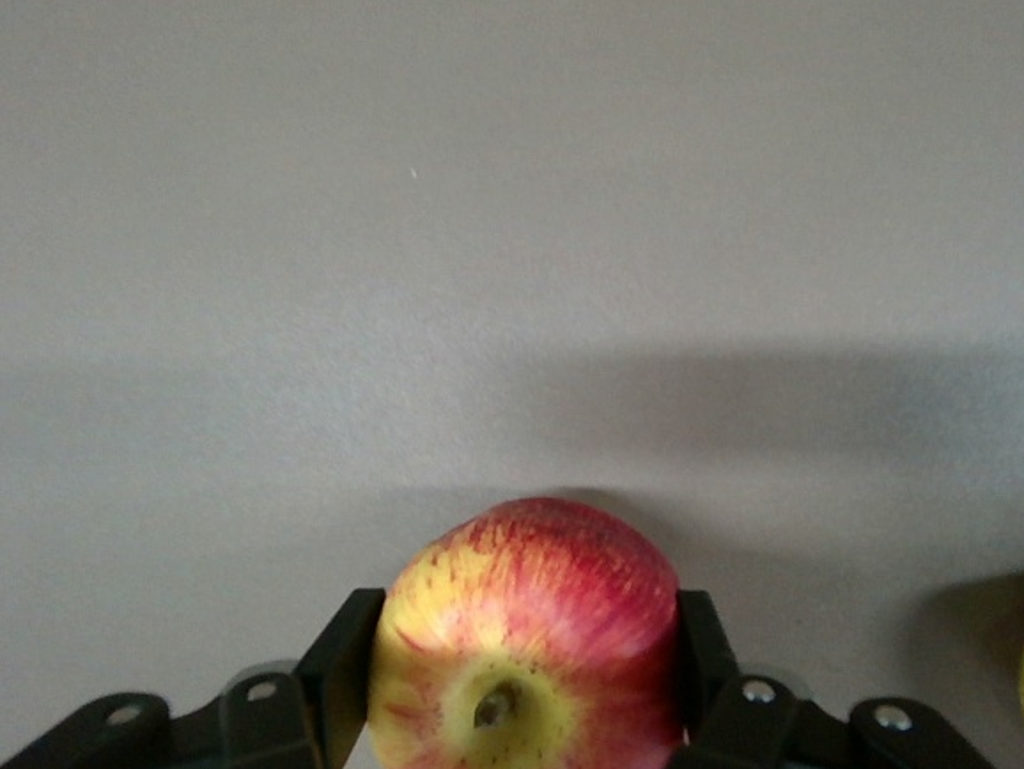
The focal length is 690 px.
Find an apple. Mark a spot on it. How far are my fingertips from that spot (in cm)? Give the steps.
Where the fingertips would meet: pixel (529, 644), depth ~ 16.4 cm
Apple: pixel (525, 665), depth ~ 13.2 cm
Forward = object depth - fingertip depth = 13.2 - 16.4 = -3.2 cm
Right of the fingertips ~ 0.1 cm
Down from the fingertips ~ -0.8 cm
Total distance = sqrt(forward**2 + right**2 + down**2) = sqrt((-3.2)**2 + 0.1**2 + (-0.8)**2) = 3.3 cm
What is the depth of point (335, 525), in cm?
20.5
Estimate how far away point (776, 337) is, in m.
0.194
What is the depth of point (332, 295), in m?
0.207
